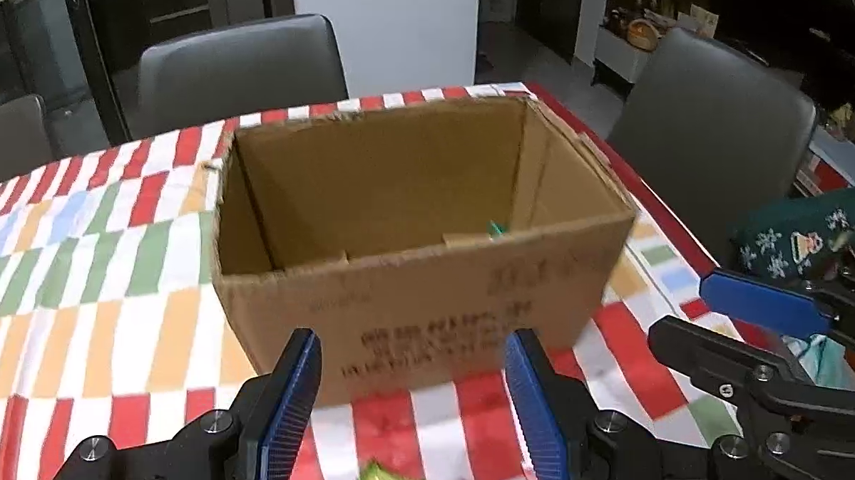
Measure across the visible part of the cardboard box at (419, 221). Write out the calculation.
Physical span ≈ 19.8 cm
Edges: (402, 107), (444, 380)
Span in pixels = √((444 - 402)² + (380 - 107)²) = 276 px
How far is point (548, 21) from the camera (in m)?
2.890
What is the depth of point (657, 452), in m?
0.064
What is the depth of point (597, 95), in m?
2.369
